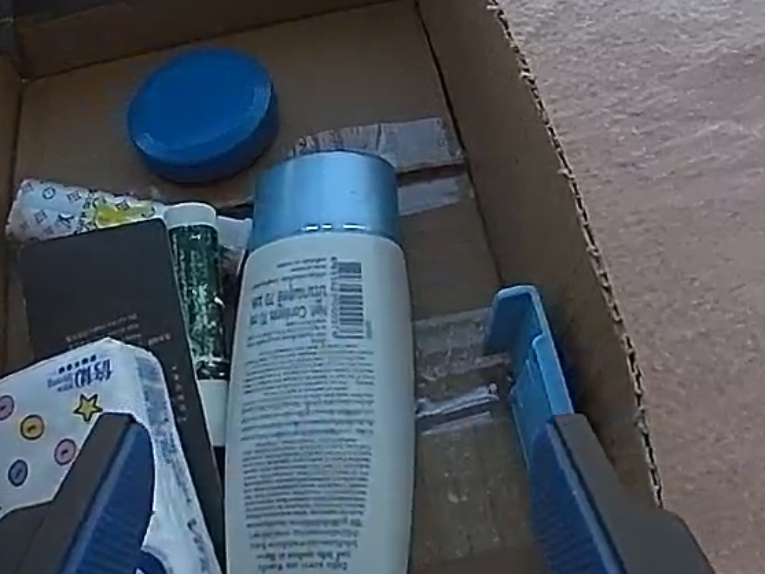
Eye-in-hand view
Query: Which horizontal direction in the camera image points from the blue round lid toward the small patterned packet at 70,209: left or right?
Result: left
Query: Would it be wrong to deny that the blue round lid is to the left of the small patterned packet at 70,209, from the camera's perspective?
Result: no
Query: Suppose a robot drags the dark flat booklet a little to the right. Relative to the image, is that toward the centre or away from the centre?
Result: toward the centre
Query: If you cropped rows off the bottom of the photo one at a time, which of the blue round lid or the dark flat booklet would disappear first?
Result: the dark flat booklet
